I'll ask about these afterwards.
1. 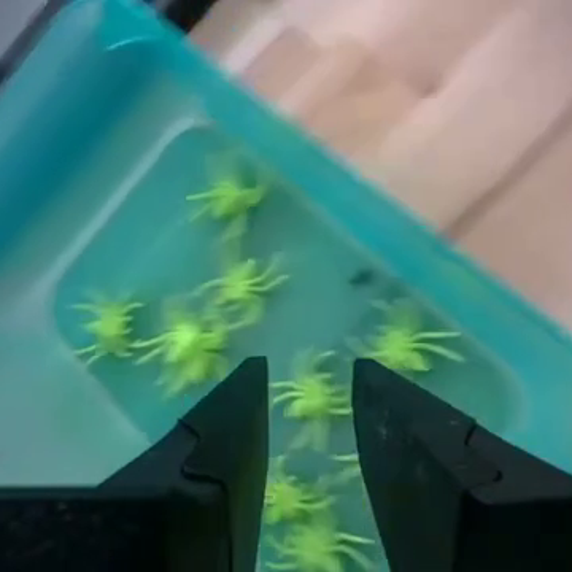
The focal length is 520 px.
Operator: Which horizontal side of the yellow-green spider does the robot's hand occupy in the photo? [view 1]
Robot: right
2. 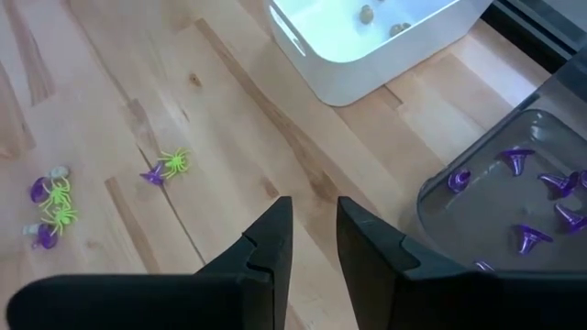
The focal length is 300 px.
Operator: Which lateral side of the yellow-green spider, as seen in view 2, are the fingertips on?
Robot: right
